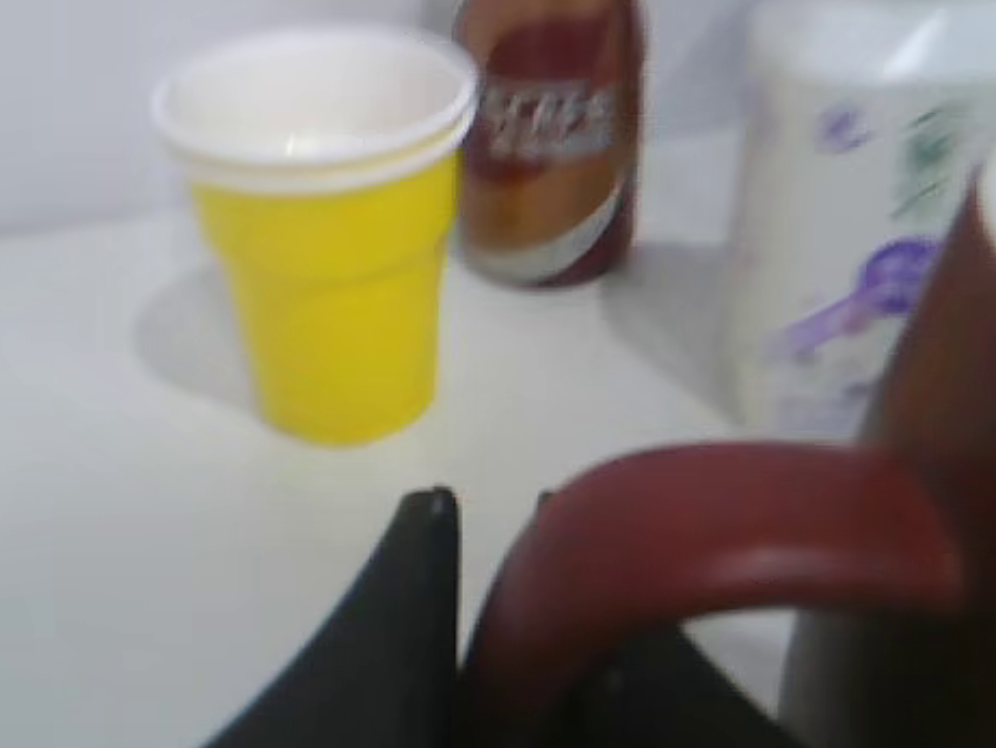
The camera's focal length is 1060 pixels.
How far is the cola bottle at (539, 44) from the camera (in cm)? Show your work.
Real span ~ 4.8 cm
Edge pixels: (463, 44), (642, 44)
Apparent span = 642 - 463 = 179 px
Depth = focal length * real span / apparent span = 1060 * 4.8 / 179 = 28.4 cm
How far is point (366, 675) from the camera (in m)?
0.080
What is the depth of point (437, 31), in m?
0.362
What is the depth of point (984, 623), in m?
0.074
